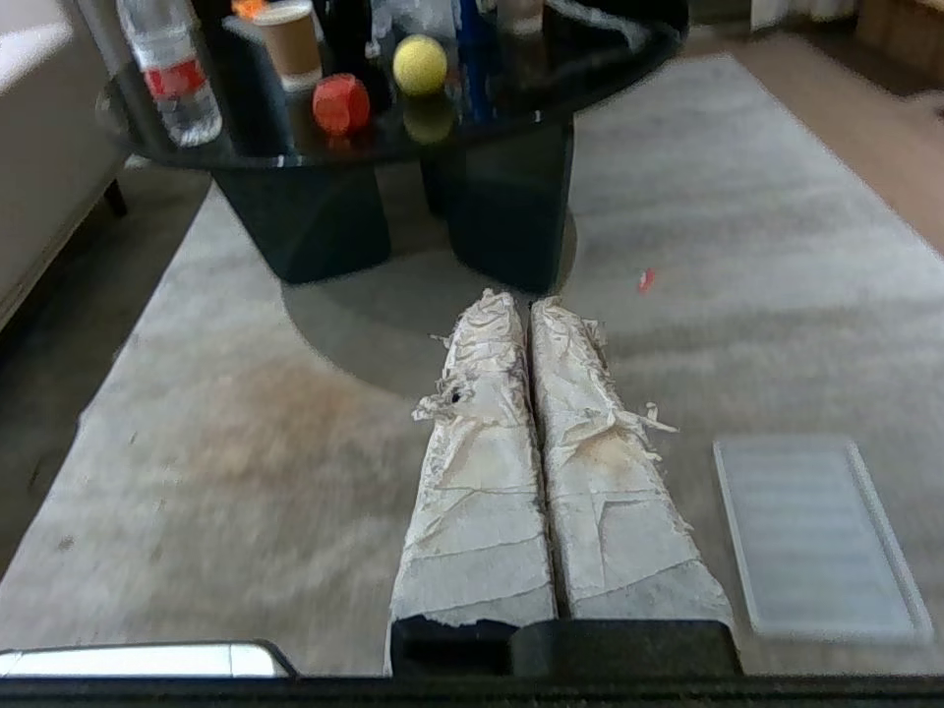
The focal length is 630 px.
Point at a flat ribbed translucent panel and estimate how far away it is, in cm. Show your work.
Position in the image: (820, 537)
Opposite edges: (735, 560), (891, 525)
Size in the image = sqrt((891 - 735)^2 + (560 - 525)^2) = 160 px
Physical size: about 19.6 cm
Depth = focal length * physical size / size in the image = 630 * 19.6 / 160 = 77.2 cm
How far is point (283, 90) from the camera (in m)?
0.899
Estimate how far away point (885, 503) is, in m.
0.786
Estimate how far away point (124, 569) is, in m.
0.860
